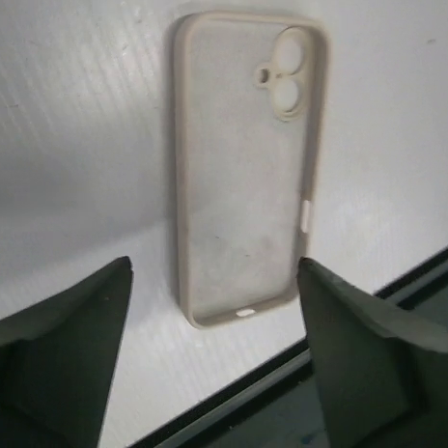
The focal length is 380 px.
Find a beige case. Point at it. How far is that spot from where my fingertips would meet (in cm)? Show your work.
Where the fingertips would meet: pixel (213, 266), depth ≈ 14.9 cm
Beige case: pixel (246, 139), depth ≈ 18.1 cm
Ahead = object depth - fingertip depth = 18.1 - 14.9 = 3.2 cm
Right of the fingertips ≈ 1.6 cm
Down from the fingertips ≈ -5.7 cm
Straight-line distance = √(ahead² + right² + down²) = √(3.2² + 1.6² + (-5.7)²) = 6.7 cm
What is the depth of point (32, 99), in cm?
13.7
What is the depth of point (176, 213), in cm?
17.9
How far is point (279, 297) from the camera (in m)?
0.228
